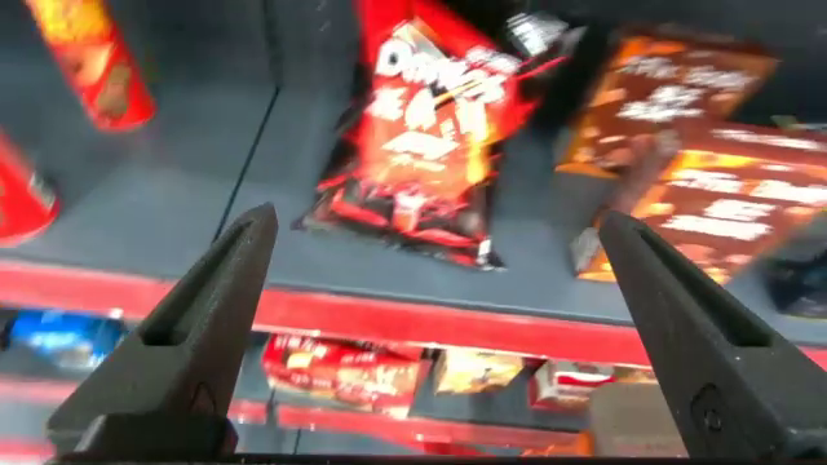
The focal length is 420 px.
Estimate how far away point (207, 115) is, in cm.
48.7
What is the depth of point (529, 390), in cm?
74.1
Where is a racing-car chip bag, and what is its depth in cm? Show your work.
Location: (446, 97)
Opposite edges: (406, 248), (466, 24)
Span in pixels = sqrt((466 - 406)^2 + (248 - 24)^2) = 232 px
Actual span: about 18.8 cm
Distance from the camera = focal length * actual span / span in pixels = 420 * 18.8 / 232 = 34.0 cm
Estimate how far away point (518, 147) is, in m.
0.516
